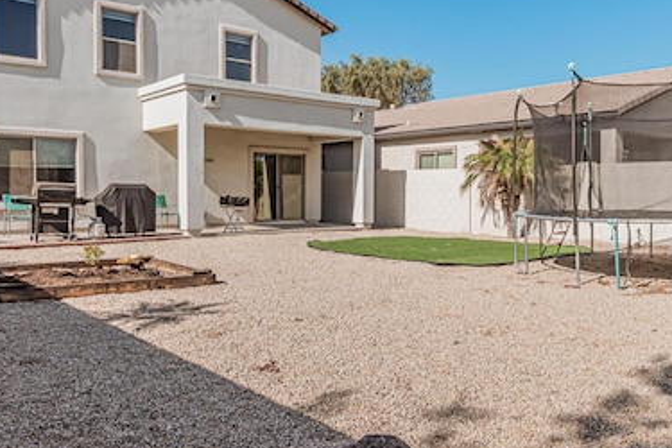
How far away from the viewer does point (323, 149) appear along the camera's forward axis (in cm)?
2138

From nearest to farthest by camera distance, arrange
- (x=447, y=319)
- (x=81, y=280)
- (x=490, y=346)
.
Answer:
(x=490, y=346) → (x=447, y=319) → (x=81, y=280)

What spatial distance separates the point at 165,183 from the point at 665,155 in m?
11.3

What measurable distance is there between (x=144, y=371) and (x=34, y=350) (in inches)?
44.5

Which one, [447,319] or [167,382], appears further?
[447,319]

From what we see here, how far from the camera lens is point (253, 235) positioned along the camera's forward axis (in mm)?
14524

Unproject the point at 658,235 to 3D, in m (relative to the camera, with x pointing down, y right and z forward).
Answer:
(0.24, 6.82, 12.54)

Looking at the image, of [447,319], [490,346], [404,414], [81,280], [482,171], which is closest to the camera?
[404,414]

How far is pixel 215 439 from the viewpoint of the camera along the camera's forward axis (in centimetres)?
326

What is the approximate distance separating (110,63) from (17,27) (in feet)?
6.76

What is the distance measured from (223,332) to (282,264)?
445 cm

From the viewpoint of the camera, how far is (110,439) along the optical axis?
3267mm

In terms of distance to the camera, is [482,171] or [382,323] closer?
[382,323]

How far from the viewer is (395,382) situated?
4.22 metres

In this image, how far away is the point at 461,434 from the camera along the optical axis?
3.35 metres

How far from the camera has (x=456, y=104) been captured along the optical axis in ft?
70.0

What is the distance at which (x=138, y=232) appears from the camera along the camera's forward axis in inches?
549

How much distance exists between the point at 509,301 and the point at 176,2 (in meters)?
12.7

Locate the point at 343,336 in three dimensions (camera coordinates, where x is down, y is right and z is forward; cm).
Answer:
(99, 7, 548)

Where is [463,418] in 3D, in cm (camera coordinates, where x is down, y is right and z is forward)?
(112, 74, 357)

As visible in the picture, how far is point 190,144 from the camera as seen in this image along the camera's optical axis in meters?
13.4

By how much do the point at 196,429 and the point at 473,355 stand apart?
233 cm

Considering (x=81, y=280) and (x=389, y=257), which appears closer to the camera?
(x=81, y=280)
